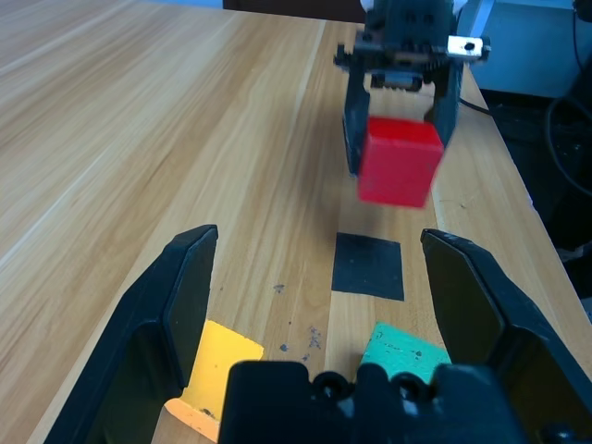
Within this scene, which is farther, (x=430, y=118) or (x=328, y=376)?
(x=430, y=118)

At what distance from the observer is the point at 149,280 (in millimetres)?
87

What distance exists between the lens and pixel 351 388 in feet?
0.202

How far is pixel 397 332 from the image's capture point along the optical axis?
19.0cm

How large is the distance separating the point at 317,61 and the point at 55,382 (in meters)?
0.496

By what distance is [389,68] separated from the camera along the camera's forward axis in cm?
24.6

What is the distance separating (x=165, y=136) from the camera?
0.382 metres

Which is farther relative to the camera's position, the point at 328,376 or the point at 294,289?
the point at 294,289

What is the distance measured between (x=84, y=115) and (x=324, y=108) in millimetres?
272

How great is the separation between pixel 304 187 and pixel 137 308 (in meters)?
0.267

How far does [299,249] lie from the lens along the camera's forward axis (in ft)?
0.932

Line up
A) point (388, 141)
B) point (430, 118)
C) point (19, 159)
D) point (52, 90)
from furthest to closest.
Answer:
1. point (52, 90)
2. point (19, 159)
3. point (430, 118)
4. point (388, 141)

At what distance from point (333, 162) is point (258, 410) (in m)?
0.326

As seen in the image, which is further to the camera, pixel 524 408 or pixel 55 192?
pixel 55 192

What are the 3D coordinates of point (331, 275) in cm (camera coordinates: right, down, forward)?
(2.6, 3.8, 26.8)

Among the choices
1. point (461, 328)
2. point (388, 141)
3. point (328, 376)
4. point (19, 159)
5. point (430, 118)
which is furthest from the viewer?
point (19, 159)

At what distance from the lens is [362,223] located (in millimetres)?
307

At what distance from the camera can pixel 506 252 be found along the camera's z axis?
29.0cm

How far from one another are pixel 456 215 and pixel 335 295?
142mm

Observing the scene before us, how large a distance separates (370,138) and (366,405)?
0.578 feet

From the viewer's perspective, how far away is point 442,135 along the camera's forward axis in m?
0.235

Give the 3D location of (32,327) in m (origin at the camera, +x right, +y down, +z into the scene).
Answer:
(-0.163, 0.065, 0.226)

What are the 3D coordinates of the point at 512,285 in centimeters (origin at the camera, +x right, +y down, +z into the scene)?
(5.2, 1.5, 8.7)
